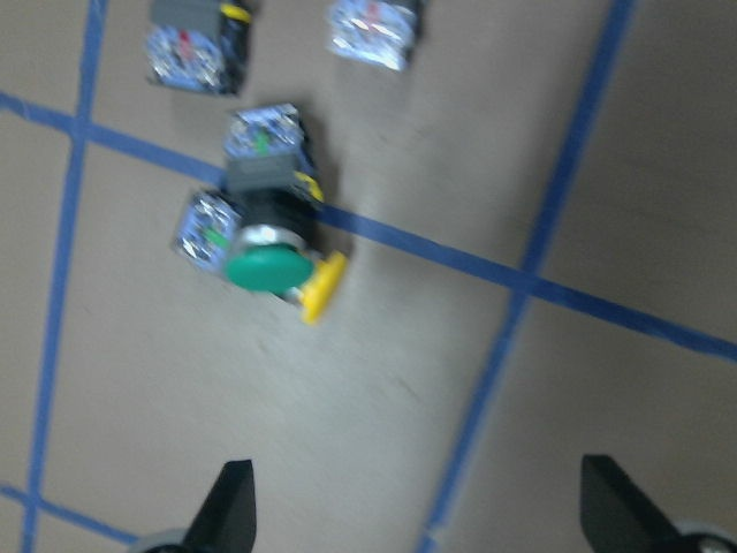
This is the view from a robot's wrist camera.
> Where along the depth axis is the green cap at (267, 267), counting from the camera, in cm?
About 25.4 centimetres.
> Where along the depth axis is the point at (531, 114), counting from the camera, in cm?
About 25.0 centimetres.
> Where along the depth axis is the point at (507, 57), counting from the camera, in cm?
About 24.6 centimetres.
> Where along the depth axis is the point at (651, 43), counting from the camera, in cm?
About 23.8 centimetres.
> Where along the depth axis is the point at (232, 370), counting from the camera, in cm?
About 30.0 centimetres.
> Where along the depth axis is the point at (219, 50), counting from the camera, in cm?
About 25.1 centimetres.
